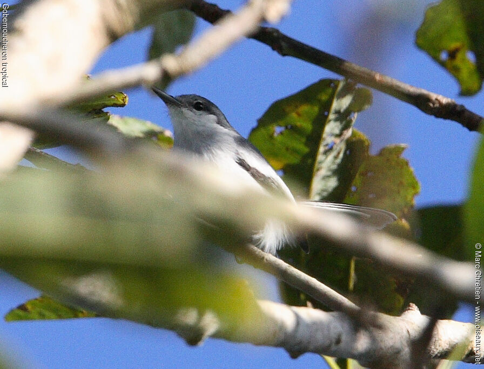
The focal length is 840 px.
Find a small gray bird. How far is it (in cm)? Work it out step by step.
Location: (245, 165)
Endpoints: (154, 91), (379, 227)
Size in the image = √((379 − 154)² + (227 − 91)²) = 263 px
Actual size ≈ 9.5 cm
Depth = focal length × actual size / size in the image = 840 × 9.5 / 263 = 30.3 cm
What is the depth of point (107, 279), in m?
0.124
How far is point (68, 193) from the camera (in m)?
0.122
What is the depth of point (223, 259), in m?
0.125
